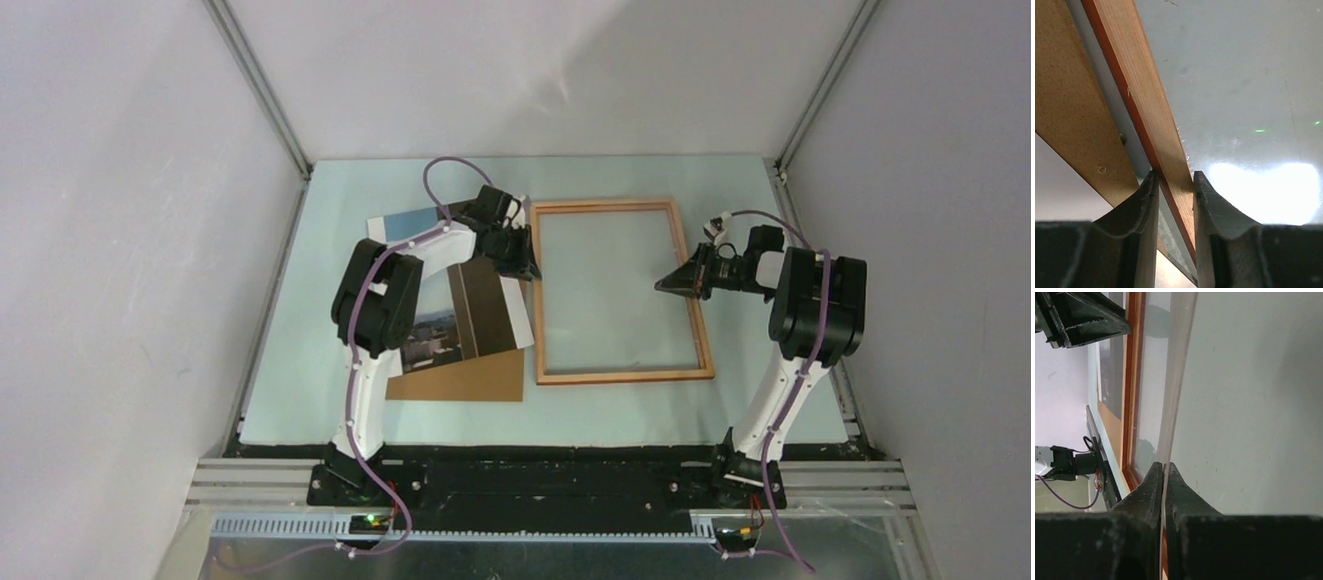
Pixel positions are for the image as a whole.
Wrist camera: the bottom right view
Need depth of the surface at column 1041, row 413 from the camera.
90.7 cm
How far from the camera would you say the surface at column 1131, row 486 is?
40.4 cm
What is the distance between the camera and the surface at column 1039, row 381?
85.0 cm
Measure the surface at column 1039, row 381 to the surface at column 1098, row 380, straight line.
33.7 cm
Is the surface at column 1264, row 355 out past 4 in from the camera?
yes
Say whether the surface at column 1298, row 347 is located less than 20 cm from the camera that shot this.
yes
